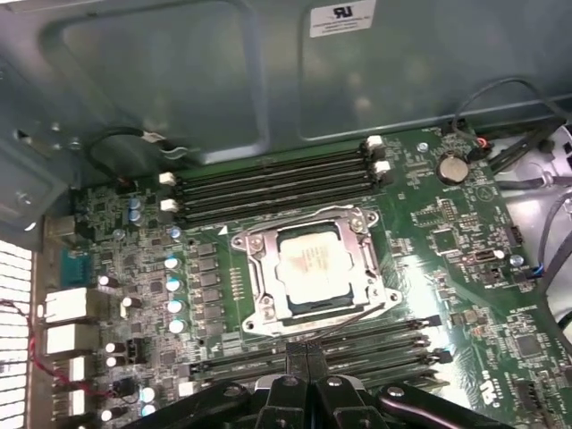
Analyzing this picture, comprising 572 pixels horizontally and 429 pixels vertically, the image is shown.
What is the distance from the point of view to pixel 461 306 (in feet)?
0.746

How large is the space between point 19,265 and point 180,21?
15.7 centimetres

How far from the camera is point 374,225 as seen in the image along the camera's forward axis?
24.6cm

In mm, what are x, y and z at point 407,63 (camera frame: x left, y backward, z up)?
(-71, -203, 89)

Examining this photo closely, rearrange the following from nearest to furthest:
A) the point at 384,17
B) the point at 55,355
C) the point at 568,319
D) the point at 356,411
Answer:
the point at 356,411 → the point at 384,17 → the point at 55,355 → the point at 568,319

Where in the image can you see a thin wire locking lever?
[353, 320]

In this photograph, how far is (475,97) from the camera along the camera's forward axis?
0.238 metres

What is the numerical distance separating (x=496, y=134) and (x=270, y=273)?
0.703 feet

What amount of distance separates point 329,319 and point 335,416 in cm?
13.6

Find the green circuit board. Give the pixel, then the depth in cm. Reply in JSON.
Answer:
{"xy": [447, 242], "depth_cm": 24.1}

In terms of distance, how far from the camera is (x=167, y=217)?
9.23 inches

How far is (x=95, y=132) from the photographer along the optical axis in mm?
209

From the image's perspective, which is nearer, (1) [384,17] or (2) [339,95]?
(1) [384,17]

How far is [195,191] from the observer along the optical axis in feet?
0.830

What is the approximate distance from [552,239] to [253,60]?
0.795 feet

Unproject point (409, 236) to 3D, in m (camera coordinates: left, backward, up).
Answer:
(-0.086, -0.243, -0.013)

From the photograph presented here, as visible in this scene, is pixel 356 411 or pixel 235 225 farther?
pixel 235 225

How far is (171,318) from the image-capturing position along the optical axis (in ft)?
0.750

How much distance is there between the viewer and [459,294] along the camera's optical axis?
230 millimetres
